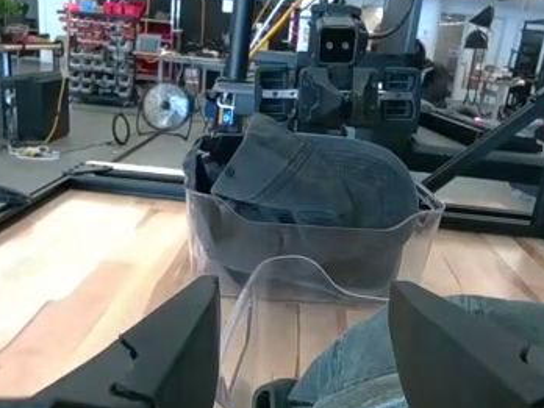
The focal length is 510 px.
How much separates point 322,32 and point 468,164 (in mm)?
322

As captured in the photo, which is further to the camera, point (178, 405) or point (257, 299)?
point (257, 299)

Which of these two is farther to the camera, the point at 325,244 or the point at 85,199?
the point at 85,199

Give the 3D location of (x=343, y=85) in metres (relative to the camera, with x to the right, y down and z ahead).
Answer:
(0.077, -0.129, 0.555)

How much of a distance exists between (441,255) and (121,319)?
0.393 m

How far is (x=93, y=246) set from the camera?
1.778 ft

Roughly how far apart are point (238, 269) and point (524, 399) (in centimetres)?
40.6

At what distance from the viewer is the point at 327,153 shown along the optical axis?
1.506 ft

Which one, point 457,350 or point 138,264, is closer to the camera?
point 457,350

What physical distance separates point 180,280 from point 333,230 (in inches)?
6.06

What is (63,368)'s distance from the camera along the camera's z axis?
0.360 m

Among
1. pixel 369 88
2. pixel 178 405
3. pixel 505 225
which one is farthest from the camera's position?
pixel 505 225

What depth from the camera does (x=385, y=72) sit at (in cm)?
55.9

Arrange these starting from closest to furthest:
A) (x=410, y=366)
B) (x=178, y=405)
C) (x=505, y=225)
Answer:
(x=178, y=405), (x=410, y=366), (x=505, y=225)

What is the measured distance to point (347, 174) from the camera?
46.5cm

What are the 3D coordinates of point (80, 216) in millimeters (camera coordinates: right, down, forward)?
(-237, 16, 622)

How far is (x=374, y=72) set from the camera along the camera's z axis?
554 mm

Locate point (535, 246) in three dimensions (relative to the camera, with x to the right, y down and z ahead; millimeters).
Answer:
(346, 56, 666)

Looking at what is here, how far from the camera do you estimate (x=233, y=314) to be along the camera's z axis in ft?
1.433

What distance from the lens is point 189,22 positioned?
3.947 meters

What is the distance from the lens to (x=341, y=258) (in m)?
0.457

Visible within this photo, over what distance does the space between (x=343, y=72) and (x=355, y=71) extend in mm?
14

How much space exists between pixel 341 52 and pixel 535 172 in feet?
1.393
